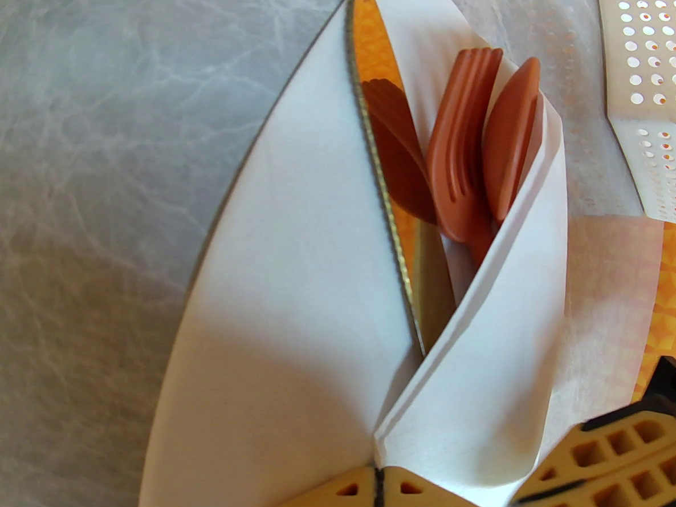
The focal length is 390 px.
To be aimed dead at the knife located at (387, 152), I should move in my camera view up.
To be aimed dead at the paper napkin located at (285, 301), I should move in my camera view up.
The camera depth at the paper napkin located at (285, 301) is 6.8 cm.
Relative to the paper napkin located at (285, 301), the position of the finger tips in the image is lower.
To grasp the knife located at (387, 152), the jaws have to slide right.
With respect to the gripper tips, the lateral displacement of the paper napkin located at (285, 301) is 0.9 cm to the left.
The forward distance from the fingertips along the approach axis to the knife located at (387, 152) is 1.7 cm.
